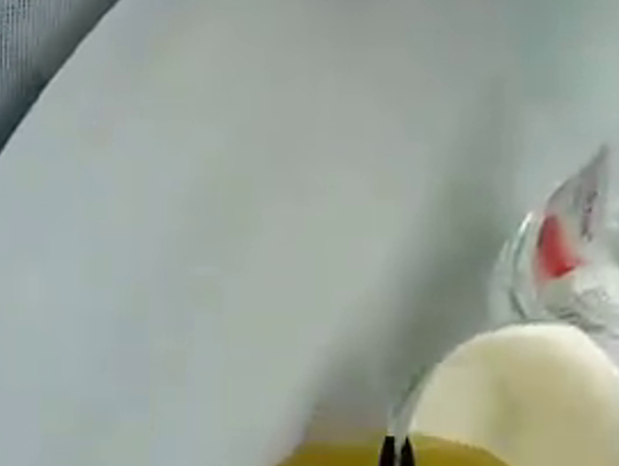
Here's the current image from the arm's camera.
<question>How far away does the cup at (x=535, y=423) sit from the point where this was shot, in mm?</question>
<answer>104 mm.</answer>
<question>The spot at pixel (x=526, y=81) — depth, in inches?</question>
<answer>9 in.</answer>
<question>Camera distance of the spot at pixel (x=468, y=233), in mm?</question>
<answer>208 mm.</answer>
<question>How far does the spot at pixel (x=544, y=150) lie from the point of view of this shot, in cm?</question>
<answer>22 cm.</answer>
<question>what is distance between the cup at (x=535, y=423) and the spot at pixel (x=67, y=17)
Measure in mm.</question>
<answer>357 mm.</answer>
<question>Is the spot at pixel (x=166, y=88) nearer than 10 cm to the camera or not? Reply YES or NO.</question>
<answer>NO.</answer>
